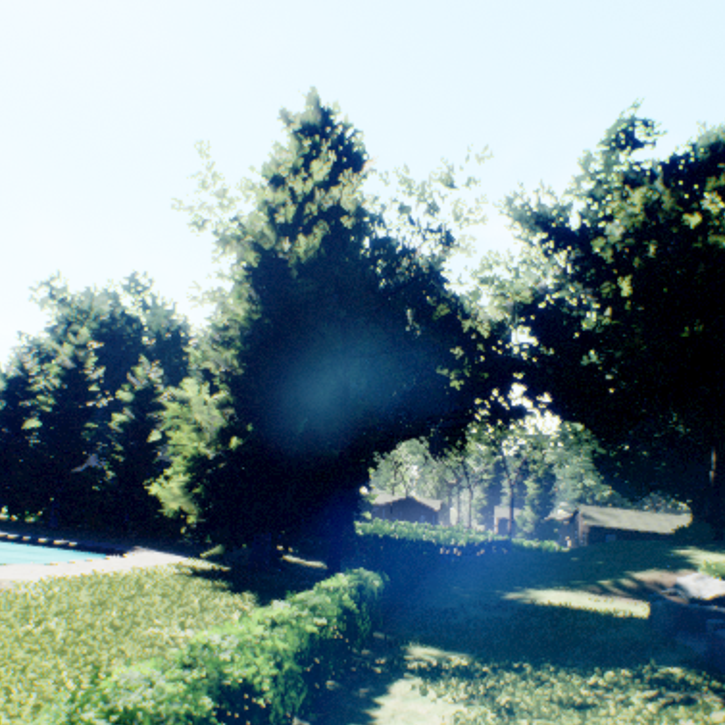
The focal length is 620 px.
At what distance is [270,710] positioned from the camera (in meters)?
7.86

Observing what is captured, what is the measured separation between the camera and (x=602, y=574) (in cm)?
3086

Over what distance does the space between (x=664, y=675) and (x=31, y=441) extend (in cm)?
4673

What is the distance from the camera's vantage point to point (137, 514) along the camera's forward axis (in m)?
40.9

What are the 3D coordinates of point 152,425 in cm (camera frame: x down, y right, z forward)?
(480, -1474, 4435)

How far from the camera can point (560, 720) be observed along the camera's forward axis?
945 cm

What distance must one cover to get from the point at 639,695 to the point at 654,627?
311 inches

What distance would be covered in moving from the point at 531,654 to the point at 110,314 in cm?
5688

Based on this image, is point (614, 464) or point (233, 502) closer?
point (233, 502)

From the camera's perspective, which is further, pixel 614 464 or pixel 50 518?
pixel 614 464

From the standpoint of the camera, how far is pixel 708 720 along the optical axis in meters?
8.90

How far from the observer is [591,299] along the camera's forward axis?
1775 inches

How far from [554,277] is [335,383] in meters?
22.8

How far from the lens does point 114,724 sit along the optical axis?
508 centimetres

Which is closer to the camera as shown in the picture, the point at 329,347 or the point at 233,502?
the point at 233,502

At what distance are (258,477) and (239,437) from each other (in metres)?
2.36

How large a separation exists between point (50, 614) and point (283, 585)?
11.2m

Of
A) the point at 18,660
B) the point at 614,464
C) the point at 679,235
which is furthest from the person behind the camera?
the point at 614,464

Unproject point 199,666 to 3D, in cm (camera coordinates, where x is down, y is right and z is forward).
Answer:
(366, -196, 704)

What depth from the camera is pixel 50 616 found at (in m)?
15.8

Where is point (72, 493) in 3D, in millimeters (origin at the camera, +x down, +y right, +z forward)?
(9327, -20031, 43034)

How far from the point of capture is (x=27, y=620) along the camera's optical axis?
15.2 m

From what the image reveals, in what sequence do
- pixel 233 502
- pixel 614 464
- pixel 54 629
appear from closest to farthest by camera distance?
pixel 54 629, pixel 233 502, pixel 614 464
